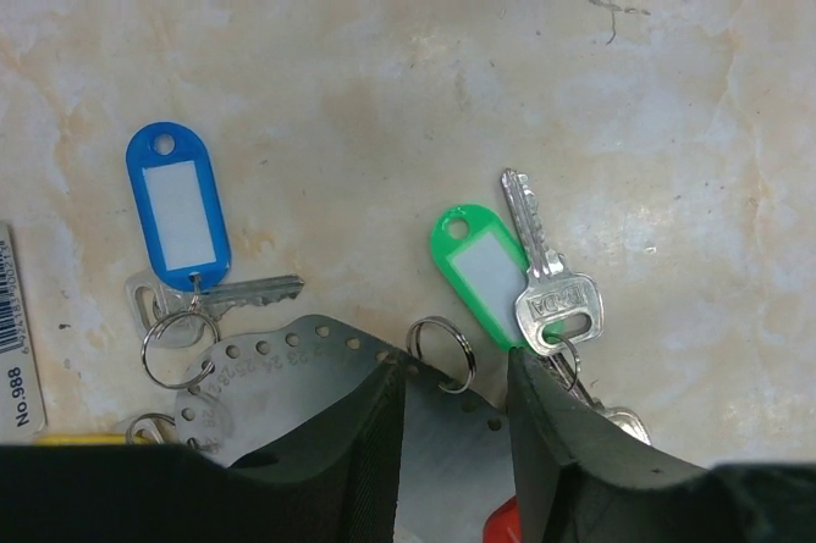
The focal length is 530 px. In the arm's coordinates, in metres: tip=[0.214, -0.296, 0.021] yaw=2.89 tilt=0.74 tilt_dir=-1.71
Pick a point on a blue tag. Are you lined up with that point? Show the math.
Blue tag: at (167, 158)
Spot straight below the gripper: (462, 354)
Error right in the image ≈ -0.084 m
Error up in the image ≈ 0.057 m
Image right, in the arm's axes = (cos(yaw), sin(yaw)) = (cos(2.89), sin(2.89)) = (-0.969, 0.249)
Image up, in the arm's axes = (-sin(yaw), cos(yaw)) = (-0.249, -0.969)
Move = error right × image right + error up × image up = -0.084 × (-0.969, 0.249) + 0.057 × (-0.249, -0.969) = (0.067, -0.076) m
Goal = tip + move = (0.214, -0.296) + (0.067, -0.076) = (0.281, -0.372) m
Distance to move = √(0.067² + (-0.076)²) = 0.101 m
Lined up (within 0.02 m)? 0.101 ≥ 0.02, so no
